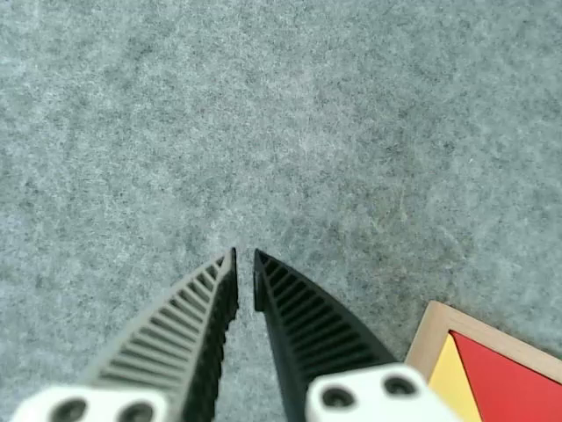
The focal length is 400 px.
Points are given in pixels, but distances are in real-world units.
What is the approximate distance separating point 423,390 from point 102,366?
0.062 meters

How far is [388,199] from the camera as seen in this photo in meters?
0.189

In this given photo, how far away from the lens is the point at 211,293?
11.1 centimetres

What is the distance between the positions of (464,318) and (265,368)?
94 millimetres

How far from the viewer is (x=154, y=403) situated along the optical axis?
0.223 feet

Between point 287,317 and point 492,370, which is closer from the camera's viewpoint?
point 287,317

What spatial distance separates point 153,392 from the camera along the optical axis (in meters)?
0.070

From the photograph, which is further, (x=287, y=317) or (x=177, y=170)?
(x=177, y=170)

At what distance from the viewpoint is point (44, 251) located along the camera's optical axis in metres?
0.166

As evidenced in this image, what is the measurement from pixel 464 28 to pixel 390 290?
0.442 feet

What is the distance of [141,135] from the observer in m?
0.176

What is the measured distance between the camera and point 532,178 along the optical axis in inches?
7.85

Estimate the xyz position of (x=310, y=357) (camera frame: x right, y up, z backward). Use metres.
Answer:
(0.008, -0.032, -0.086)

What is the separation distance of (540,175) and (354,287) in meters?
0.111

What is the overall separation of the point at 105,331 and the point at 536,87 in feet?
0.767

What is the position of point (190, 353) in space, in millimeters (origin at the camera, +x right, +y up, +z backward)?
(-18, -31, -86)

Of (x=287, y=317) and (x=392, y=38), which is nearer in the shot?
(x=287, y=317)

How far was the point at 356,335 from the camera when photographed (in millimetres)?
91

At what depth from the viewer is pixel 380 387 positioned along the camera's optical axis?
0.235 ft

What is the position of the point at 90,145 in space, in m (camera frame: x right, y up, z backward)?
(-0.079, 0.027, -0.173)

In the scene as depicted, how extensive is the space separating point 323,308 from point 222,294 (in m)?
0.029
